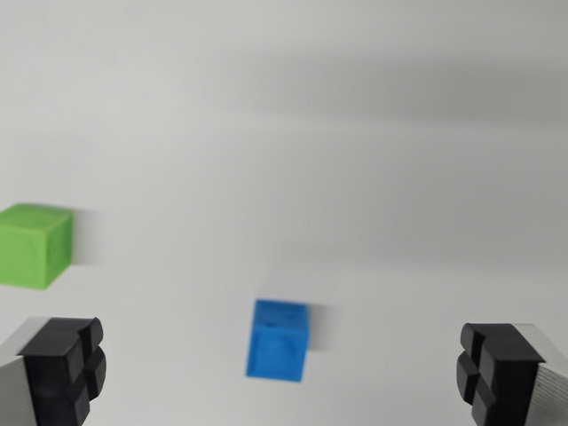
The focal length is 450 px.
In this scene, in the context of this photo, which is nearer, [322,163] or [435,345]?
[322,163]

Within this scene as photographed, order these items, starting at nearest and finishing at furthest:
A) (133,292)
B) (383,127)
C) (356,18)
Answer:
(356,18)
(383,127)
(133,292)

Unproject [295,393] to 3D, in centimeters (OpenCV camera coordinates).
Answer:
(0.4, 19.5, 49.1)

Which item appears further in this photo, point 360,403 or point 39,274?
point 360,403

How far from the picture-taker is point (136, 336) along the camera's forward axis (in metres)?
0.466

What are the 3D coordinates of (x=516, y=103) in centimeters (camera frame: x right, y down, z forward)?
(20.2, -9.9, 40.5)

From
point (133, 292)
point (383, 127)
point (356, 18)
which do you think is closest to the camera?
point (356, 18)

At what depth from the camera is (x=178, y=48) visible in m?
0.385

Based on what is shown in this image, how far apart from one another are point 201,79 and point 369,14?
0.153m

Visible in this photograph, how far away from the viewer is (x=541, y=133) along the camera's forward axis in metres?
0.414

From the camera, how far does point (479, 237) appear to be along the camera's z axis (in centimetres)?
44.2

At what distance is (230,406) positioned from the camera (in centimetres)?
49.4

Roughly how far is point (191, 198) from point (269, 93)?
121 millimetres

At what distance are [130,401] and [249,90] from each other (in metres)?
0.353

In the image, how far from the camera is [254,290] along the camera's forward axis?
45.4cm

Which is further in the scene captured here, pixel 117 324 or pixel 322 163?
pixel 117 324

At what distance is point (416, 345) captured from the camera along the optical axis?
477 millimetres

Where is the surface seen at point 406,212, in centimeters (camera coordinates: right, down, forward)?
(11.0, -0.2, 43.3)

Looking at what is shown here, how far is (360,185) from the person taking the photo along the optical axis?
424mm

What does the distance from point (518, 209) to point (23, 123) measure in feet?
1.516

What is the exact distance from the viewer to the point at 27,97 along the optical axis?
0.394m

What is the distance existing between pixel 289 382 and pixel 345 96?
0.304 meters

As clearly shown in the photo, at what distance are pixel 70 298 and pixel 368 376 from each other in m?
0.319
